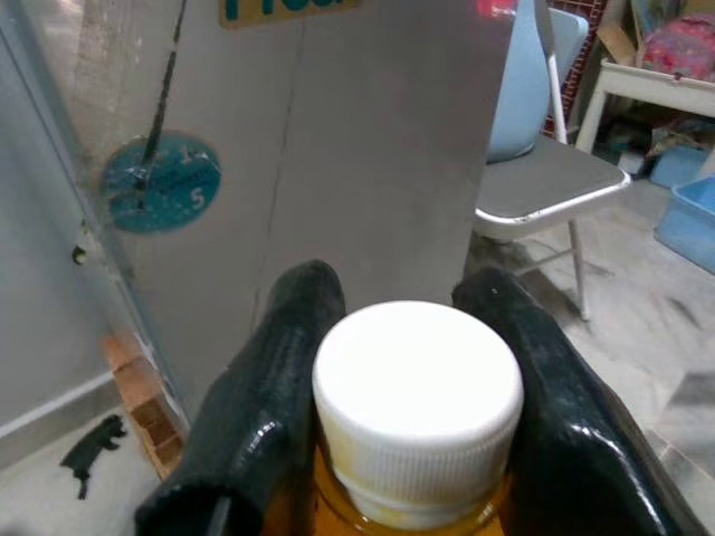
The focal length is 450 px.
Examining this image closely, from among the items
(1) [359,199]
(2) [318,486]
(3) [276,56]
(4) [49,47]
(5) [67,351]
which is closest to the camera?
(2) [318,486]

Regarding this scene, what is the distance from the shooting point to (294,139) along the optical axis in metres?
0.347

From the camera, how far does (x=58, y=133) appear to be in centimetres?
24.0

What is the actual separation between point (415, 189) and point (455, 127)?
8.1 cm

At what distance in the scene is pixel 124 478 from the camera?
0.855 m

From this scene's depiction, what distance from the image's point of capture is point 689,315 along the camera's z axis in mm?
1162

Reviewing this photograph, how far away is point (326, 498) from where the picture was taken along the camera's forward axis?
6.6 centimetres

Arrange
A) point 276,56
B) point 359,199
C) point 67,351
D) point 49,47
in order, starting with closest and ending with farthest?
point 49,47
point 276,56
point 359,199
point 67,351

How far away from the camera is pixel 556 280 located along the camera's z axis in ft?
4.110

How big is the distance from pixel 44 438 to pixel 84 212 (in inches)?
33.27

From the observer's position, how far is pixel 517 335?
0.229 ft

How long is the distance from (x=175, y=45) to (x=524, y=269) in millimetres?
979

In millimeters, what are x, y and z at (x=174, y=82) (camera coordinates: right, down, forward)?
(-108, -105, 265)

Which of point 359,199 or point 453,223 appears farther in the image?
point 453,223

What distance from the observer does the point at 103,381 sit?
91.2 centimetres

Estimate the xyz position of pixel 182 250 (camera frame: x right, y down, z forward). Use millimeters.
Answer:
(-127, -8, 327)

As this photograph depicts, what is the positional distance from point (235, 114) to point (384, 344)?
27.4cm

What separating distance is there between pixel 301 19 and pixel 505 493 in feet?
1.018

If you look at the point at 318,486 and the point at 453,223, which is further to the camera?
the point at 453,223

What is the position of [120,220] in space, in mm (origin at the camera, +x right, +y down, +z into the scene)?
(-150, -26, 285)

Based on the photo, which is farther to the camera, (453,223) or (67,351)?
(67,351)

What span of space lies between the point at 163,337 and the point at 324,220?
169 millimetres

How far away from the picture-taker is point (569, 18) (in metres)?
1.044
